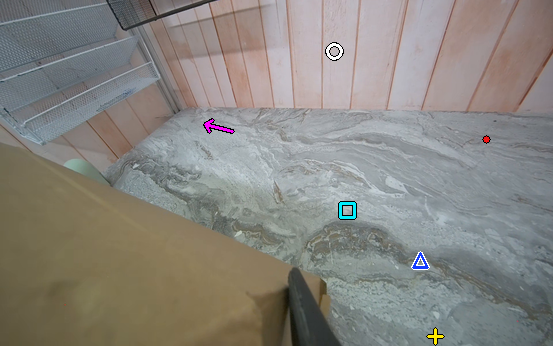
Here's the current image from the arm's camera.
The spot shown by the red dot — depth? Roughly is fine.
About 32cm.
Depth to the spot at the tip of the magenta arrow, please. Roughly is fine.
About 60cm.
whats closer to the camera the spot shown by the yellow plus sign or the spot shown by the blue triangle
The spot shown by the yellow plus sign.
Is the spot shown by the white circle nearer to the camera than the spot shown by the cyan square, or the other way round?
The spot shown by the cyan square.
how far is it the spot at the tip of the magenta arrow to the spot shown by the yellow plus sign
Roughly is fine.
About 61cm.
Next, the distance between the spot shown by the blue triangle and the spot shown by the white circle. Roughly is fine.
About 40cm.
